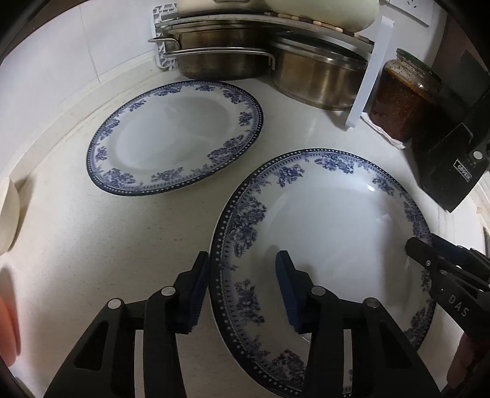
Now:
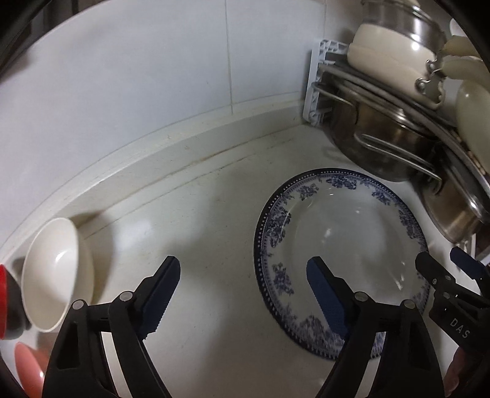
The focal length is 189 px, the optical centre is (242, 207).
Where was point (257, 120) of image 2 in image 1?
[118, 80]
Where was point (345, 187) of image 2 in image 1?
[171, 93]
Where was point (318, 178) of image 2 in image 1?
[148, 95]
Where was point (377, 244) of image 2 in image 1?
[194, 117]
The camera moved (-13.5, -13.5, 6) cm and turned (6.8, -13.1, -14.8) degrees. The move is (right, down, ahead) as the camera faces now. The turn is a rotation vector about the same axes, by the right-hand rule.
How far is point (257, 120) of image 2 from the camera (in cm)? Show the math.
Same point in image 1: (118, 80)
Lens distortion: too large to triangulate
Estimated depth ≈ 25.9 cm
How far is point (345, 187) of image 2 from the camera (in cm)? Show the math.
Same point in image 1: (171, 93)
Lens distortion: too large to triangulate
Estimated depth ≈ 20.9 cm
